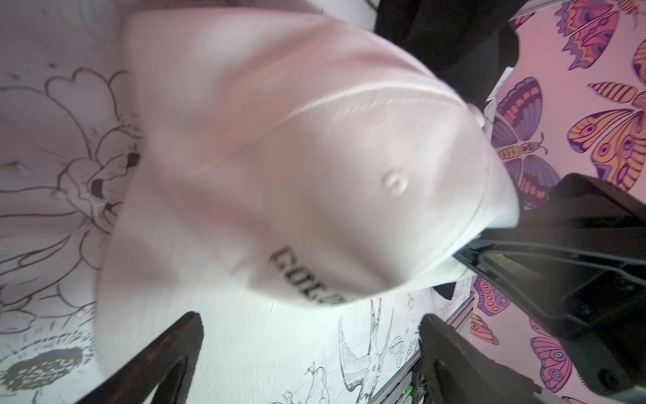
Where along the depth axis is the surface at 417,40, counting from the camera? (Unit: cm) Approximately 19.8 cm
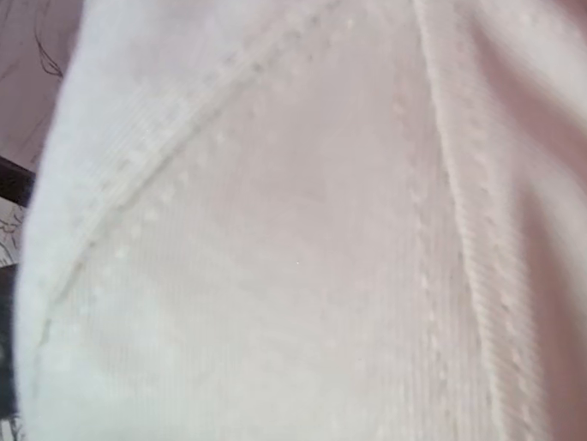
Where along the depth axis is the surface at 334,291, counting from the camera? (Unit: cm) Approximately 6.8 cm
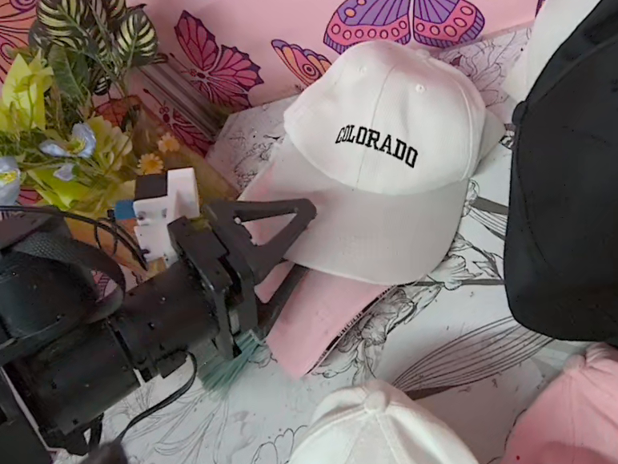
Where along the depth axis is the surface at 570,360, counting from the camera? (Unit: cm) Approximately 32.6 cm
